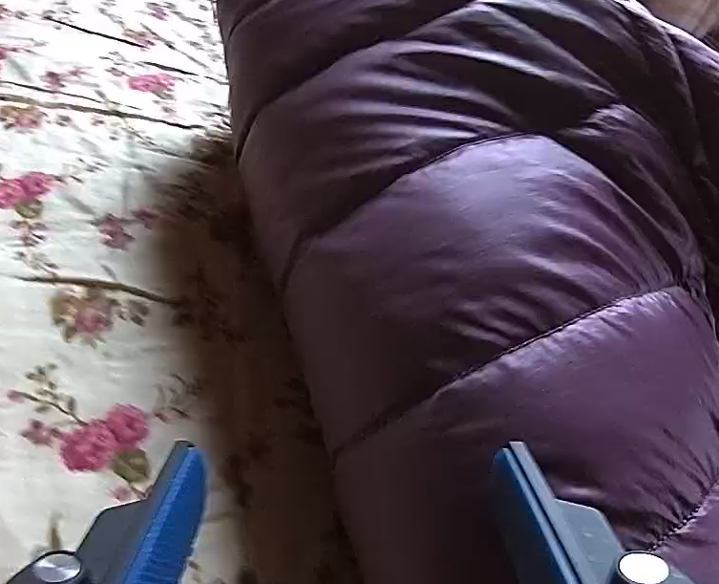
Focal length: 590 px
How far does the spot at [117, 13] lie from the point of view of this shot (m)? approx. 0.331 m
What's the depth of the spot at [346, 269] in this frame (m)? approx. 0.155 m
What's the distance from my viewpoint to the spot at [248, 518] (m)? approx. 0.177 m
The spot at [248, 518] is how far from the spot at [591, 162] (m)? approx. 0.153 m
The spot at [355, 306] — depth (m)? approx. 0.150 m
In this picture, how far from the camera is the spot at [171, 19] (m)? approx. 0.354 m
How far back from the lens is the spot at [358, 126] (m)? approx. 0.168 m
